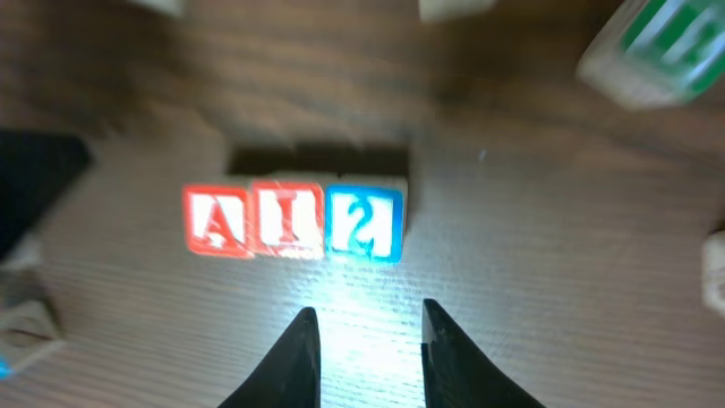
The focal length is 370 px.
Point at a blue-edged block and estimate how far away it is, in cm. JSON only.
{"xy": [364, 207], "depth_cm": 13.8}
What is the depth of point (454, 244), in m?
0.165
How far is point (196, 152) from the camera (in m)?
0.180
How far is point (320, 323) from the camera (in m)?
0.185
